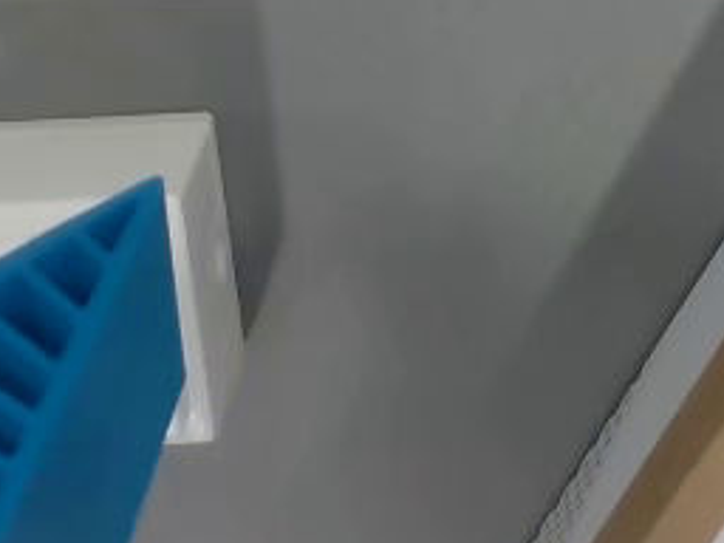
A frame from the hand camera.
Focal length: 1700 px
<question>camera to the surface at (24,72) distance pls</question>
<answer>15.6 in.</answer>
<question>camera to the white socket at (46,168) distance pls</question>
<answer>14.8 in.</answer>
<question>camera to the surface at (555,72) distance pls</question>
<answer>15.3 in.</answer>
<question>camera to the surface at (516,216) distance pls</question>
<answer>16.0 in.</answer>
